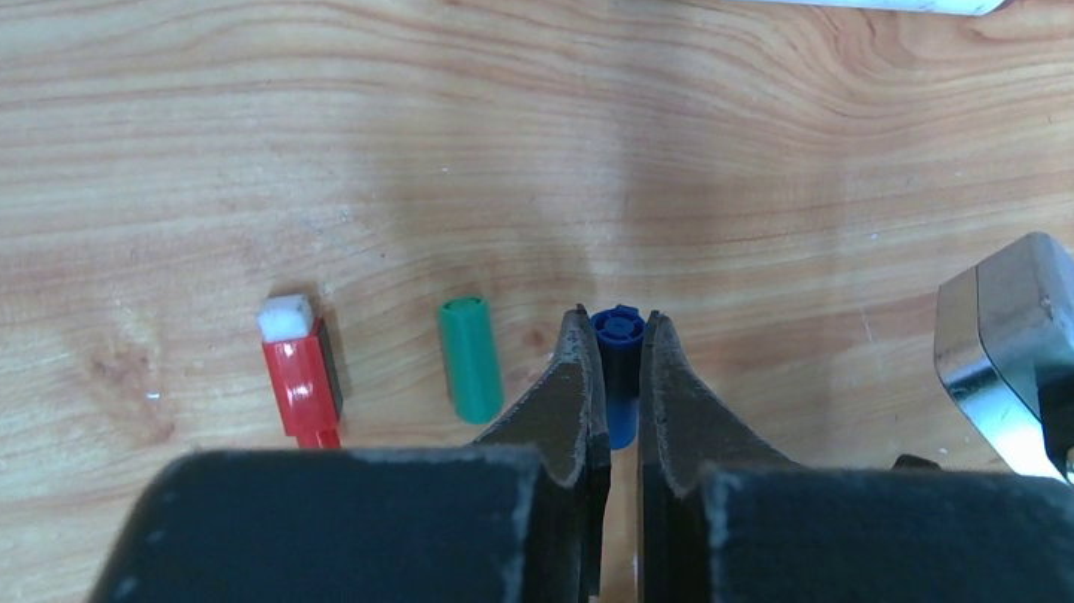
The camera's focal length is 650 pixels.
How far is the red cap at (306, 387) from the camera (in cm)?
13.7
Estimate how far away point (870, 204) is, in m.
0.196
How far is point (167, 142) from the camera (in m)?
0.135
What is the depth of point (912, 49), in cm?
18.8
